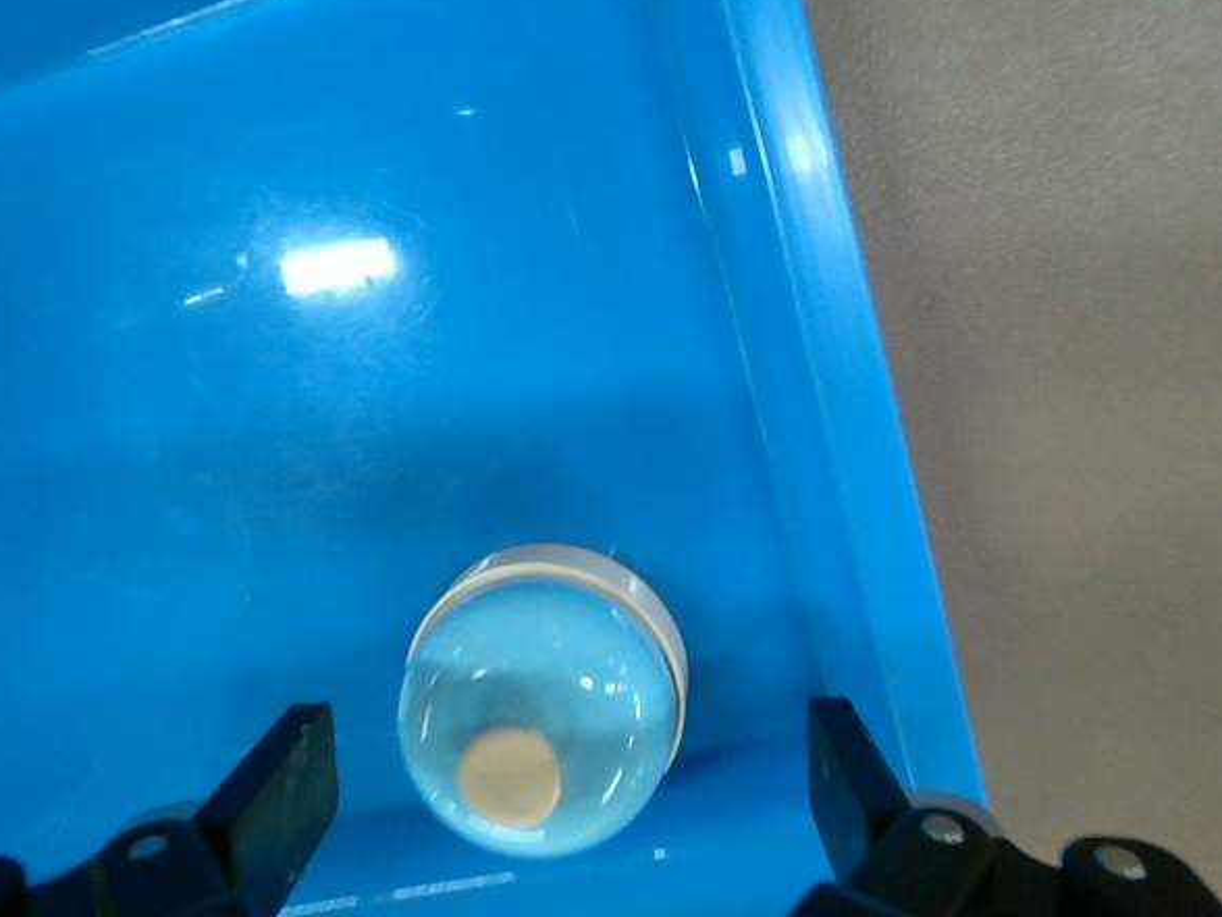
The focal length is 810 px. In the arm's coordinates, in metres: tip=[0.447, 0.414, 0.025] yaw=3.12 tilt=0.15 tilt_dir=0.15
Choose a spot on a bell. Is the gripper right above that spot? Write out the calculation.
Bell: at (543, 699)
Spot straight below the gripper: (571, 714)
Offset right in the image: about -0.003 m
Offset up in the image: about 0.007 m
Image right, in the arm's axes = (cos(yaw), sin(yaw)) = (cos(3.12), sin(3.12)) = (-1.000, 0.022)
Image up, in the arm's axes = (-sin(yaw), cos(yaw)) = (-0.022, -1.000)
Move = offset right * image right + offset up * image up = -0.003 * (-1.000, 0.022) + 0.007 * (-0.022, -1.000) = (0.003, -0.007) m
New position = tip + move = (0.447, 0.414) + (0.003, -0.007) = (0.450, 0.407) m
Length of the move = sqrt(0.003^2 + (-0.007)^2) = 0.008 m
Lined up (within 0.02 m)? 0.008 < 0.02, so yes
